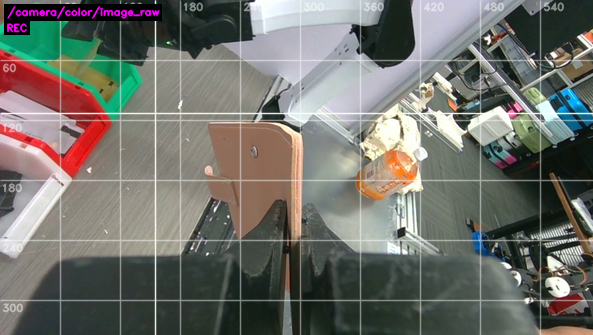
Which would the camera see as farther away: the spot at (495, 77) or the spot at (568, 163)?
The spot at (568, 163)

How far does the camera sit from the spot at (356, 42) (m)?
0.468 meters

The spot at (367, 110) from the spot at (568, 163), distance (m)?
4.603 meters

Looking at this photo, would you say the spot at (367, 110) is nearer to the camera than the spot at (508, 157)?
Yes

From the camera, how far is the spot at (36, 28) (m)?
0.491 meters

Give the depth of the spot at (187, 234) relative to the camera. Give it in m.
0.518 meters

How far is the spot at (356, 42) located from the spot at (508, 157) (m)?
4.594 meters

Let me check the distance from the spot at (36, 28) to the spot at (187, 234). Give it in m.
0.419 meters

